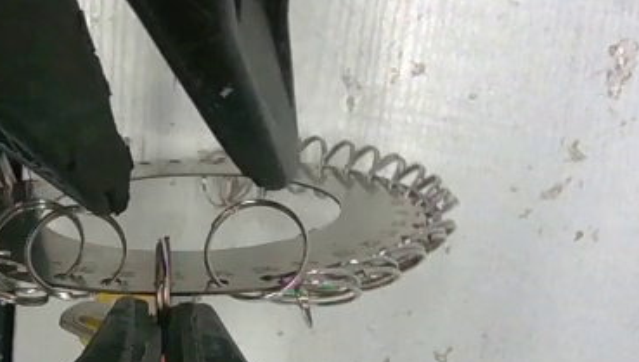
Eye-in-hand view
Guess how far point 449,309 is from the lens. Somewhere near 31.6 cm.
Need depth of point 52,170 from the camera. Maybe 11.8 cm.
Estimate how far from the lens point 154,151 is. Approximately 29.6 cm.
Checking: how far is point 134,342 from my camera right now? Looks like 11.0 cm.
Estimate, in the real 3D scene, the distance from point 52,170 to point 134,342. 3.2 cm
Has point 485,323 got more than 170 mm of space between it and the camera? Yes
